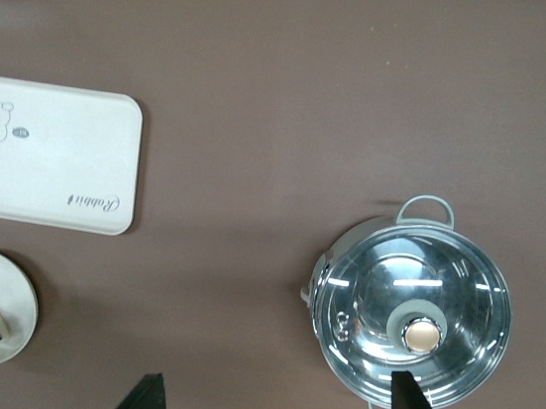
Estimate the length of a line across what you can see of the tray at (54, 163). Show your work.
Physical size ≈ 22.4 cm
Opposite edges: (47, 225), (67, 87)
Apparent size = √((67 - 47)² + (225 - 87)²) = 139 px
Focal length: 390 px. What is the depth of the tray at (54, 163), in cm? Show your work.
Distance from the camera = focal length · physical size / apparent size = 390 · 22.4 / 139 = 62.8 cm
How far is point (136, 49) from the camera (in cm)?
58.9
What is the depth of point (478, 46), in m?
0.558
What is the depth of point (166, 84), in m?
0.592
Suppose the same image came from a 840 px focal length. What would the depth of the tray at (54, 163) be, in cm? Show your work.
Distance from the camera = focal length · physical size / apparent size = 840 · 22.4 / 139 = 135.4 cm
